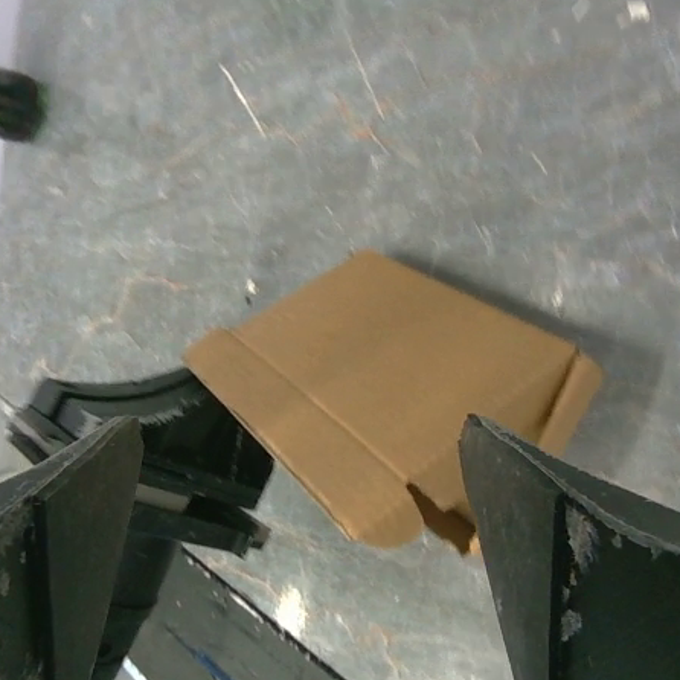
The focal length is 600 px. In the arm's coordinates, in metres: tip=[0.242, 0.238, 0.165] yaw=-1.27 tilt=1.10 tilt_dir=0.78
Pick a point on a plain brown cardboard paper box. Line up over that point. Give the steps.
Plain brown cardboard paper box: at (359, 377)
Spot straight below the gripper: (431, 413)
Gap right in the image ~ -0.033 m
Gap up in the image ~ 0.012 m
Image right, in the arm's axes = (cos(yaw), sin(yaw)) = (cos(-1.27), sin(-1.27)) = (0.296, -0.955)
Image up, in the arm's axes = (-sin(yaw), cos(yaw)) = (0.955, 0.296)
Move = gap right * image right + gap up * image up = -0.033 * (0.296, -0.955) + 0.012 * (0.955, 0.296) = (0.002, 0.035) m
Goal = tip + move = (0.242, 0.238) + (0.002, 0.035) = (0.244, 0.273) m
Distance to move = sqrt(0.002**2 + 0.035**2) = 0.035 m
Lined up before the move (within 0.02 m)? 0.035 >= 0.02, so no
